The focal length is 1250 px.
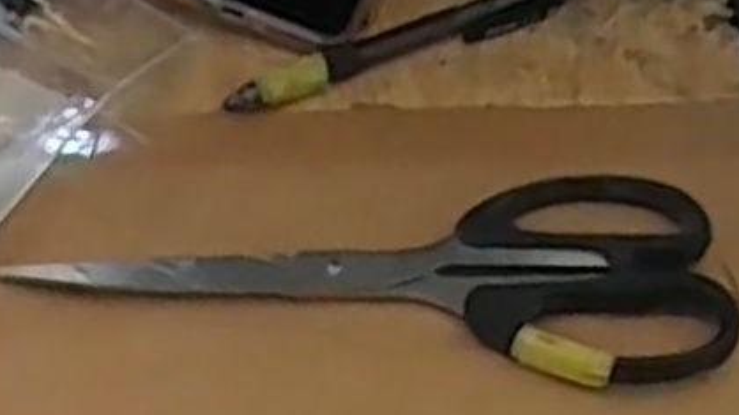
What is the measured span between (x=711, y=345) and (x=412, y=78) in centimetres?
13.6

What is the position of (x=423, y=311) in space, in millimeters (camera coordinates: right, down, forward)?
(15, 29, 343)

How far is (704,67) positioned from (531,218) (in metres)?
0.10

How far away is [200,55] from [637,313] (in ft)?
0.53

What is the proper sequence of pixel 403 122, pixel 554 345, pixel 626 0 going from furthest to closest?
pixel 626 0
pixel 403 122
pixel 554 345

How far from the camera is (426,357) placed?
0.34 meters

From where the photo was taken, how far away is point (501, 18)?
42.8cm

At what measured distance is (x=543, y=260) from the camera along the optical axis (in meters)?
0.35

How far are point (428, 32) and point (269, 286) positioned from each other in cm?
11.9

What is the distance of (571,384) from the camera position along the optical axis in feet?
1.07

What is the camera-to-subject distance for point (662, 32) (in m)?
0.43

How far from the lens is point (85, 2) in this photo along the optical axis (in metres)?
0.41

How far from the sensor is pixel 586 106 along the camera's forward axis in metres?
0.41

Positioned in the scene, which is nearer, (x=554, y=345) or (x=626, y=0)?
(x=554, y=345)

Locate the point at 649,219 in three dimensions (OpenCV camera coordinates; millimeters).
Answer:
(80, 4, 366)

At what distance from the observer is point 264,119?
0.40 m

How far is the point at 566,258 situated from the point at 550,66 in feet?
0.29

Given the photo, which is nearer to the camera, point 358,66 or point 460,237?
point 460,237

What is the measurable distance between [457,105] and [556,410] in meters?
0.12

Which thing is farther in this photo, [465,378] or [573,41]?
[573,41]

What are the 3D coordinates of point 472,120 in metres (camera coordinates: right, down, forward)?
(0.032, -0.027, 0.400)

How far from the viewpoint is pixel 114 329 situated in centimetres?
34.3

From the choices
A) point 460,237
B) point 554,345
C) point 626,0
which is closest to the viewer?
point 554,345
